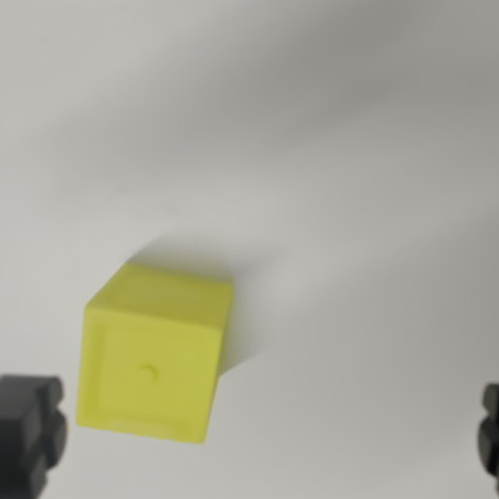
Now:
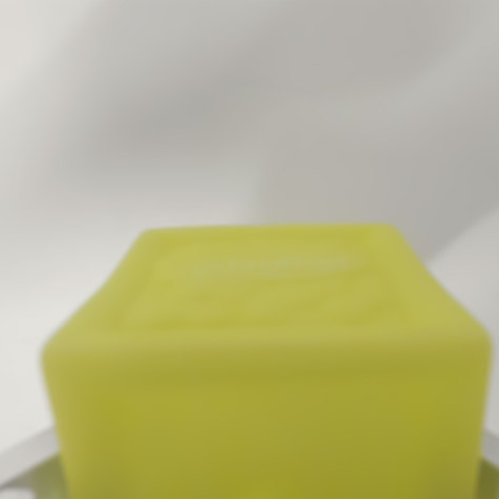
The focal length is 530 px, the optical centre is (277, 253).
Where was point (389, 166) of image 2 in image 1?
[251, 279]
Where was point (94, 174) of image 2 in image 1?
[62, 245]
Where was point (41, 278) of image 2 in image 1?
[12, 301]
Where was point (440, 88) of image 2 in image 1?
[288, 241]
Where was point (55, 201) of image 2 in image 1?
[32, 256]
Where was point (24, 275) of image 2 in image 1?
[1, 297]
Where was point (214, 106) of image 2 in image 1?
[147, 221]
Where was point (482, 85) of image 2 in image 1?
[314, 245]
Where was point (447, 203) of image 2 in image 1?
[284, 309]
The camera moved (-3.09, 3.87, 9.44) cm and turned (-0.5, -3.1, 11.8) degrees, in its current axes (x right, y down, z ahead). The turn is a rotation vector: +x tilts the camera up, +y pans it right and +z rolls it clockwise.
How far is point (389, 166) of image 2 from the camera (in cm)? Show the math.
Same point in image 1: (251, 279)
Lens distortion: small
Without the rotation = (251, 279) rotated by (0.5, 3.1, -11.8) degrees = (285, 276)
Shift in y = 276 - 166 = 110 px
Pixels from centre = 276 - 253 = 23 px
Depth = (focal length · move down - pixels from centre · move ahead) / shift = (530 · 3.87 - 23 · 9.44) / 110 = (2051.1 - 217.12) / 110 = 1833.98 / 110 = 16.7 cm
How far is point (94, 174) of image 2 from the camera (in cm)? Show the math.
Same point in image 1: (62, 245)
Lens distortion: small
Without the rotation = (62, 245) rotated by (0.5, 3.1, -11.8) degrees = (97, 281)
Shift in y = 281 - 174 = 107 px
Pixels from centre = 281 - 253 = 28 px
Depth = (focal length · move down - pixels from centre · move ahead) / shift = (530 · 3.87 - 28 · 9.44) / 107 = (2051.1 - 264.32) / 107 = 1786.78 / 107 = 16.7 cm
